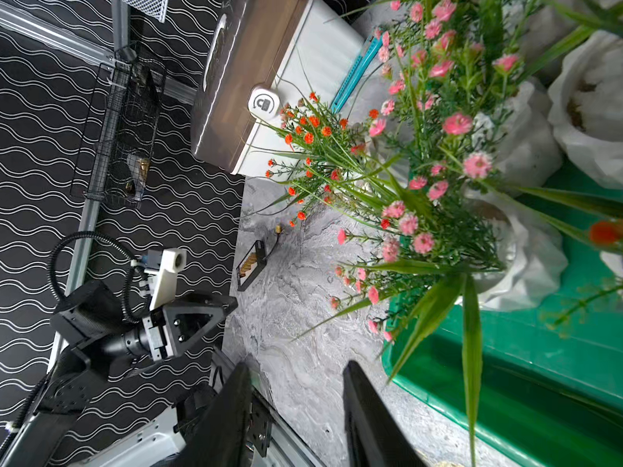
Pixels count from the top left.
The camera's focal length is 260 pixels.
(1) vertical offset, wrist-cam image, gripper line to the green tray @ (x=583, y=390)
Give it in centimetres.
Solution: 9.5 centimeters down
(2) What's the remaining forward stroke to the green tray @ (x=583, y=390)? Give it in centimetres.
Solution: 6.1 centimeters
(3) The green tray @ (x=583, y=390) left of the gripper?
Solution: no
